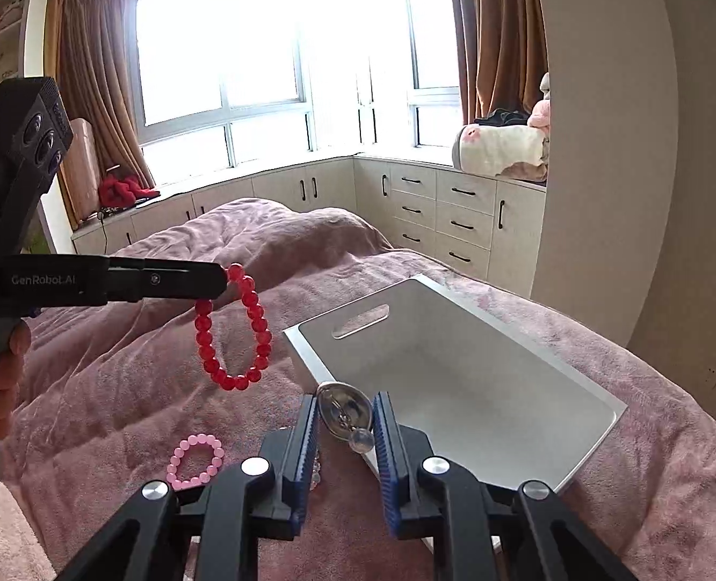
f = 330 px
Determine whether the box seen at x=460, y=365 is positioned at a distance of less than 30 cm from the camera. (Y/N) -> N.
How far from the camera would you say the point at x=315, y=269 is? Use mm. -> 652 mm.
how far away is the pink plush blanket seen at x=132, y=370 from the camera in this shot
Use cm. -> 39.8 cm.
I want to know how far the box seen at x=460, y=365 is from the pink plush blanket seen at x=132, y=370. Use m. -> 0.458 m.
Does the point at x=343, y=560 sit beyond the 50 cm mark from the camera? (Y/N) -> N.
